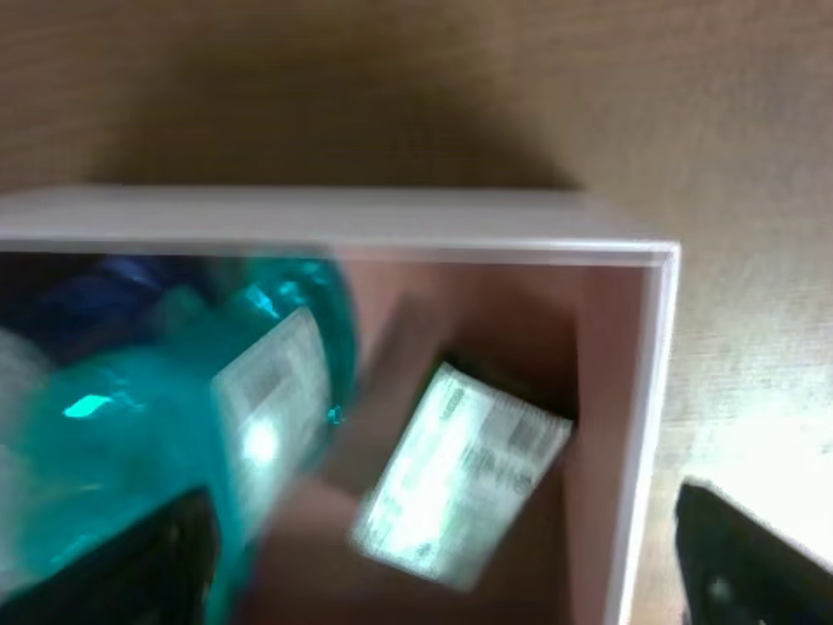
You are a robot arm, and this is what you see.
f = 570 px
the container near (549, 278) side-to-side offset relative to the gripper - right 1.7 inches
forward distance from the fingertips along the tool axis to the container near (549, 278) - 4.9 inches
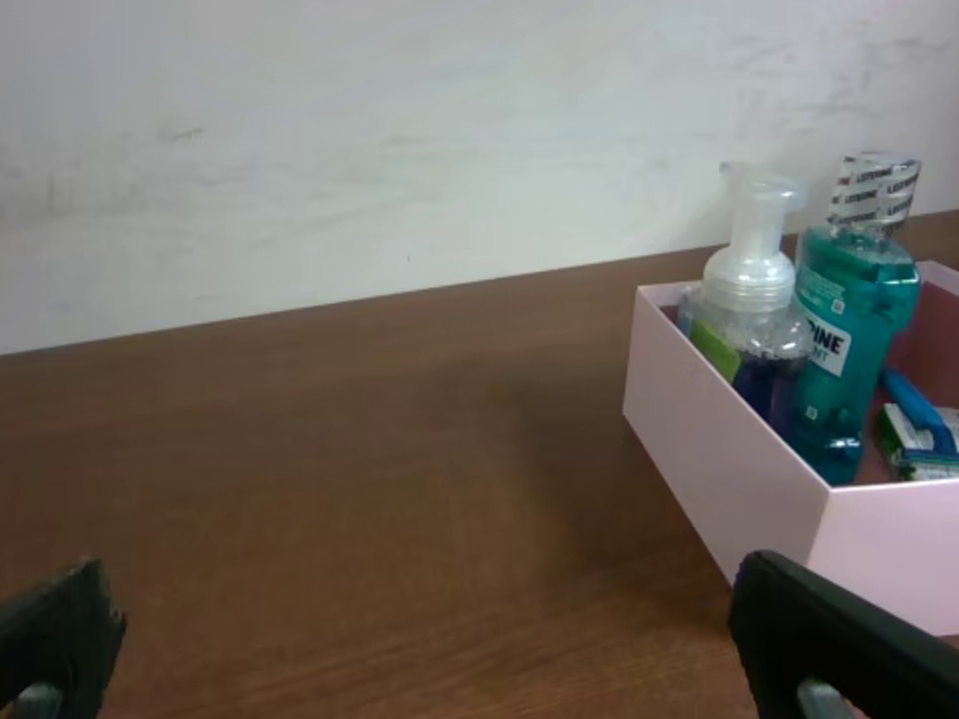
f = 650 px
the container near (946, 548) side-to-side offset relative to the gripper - right 7.8 inches
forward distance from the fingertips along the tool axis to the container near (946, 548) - 4.7 inches
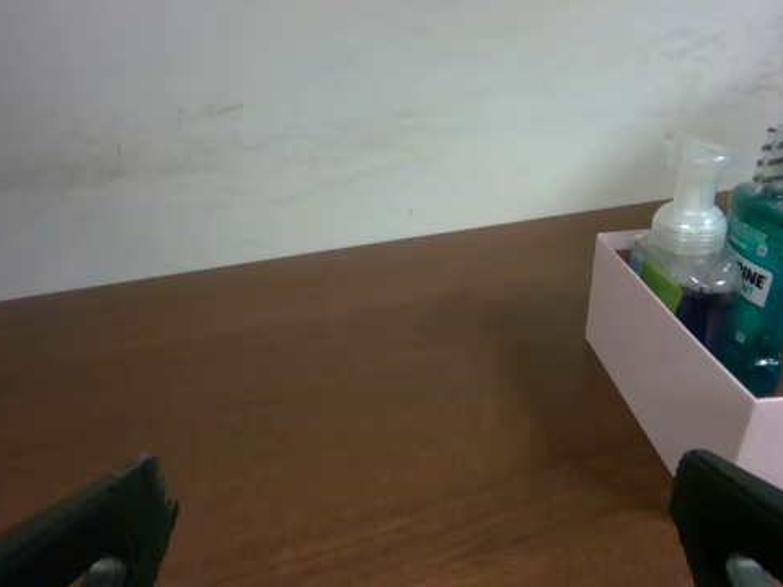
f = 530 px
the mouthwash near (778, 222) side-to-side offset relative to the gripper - right 8.1 inches
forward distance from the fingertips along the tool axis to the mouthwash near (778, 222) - 8.9 inches
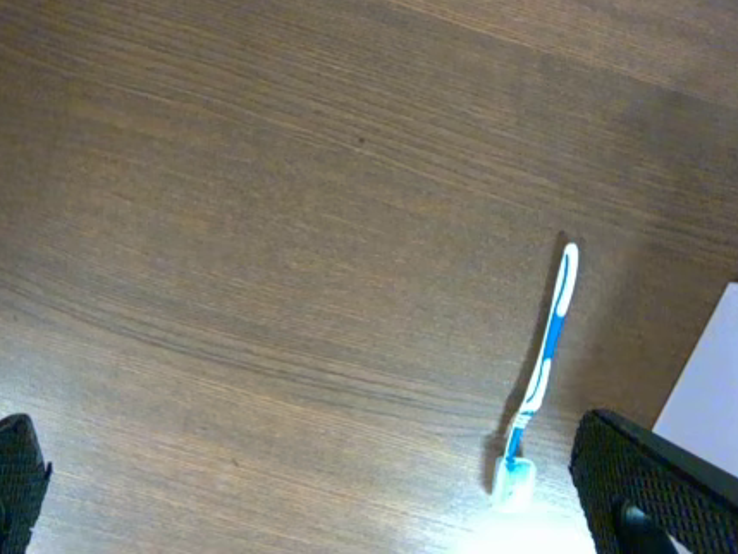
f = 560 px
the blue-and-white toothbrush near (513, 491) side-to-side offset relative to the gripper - right 5.4 inches
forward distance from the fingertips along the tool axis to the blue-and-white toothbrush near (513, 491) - 7.8 inches
